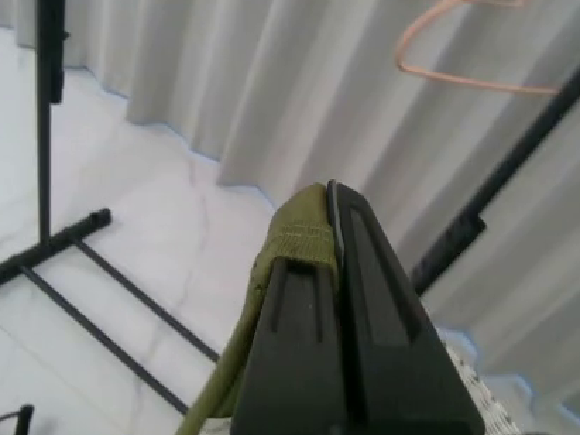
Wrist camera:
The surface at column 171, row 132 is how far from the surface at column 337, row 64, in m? 0.704 meters.
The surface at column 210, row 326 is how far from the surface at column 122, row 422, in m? 0.308 meters.
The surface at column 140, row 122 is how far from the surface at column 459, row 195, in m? 1.082 meters.
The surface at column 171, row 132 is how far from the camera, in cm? 162.5 centimeters.
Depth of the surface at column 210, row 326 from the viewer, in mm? 1161 millimeters.
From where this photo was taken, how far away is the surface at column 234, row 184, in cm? 153.3 centimeters.
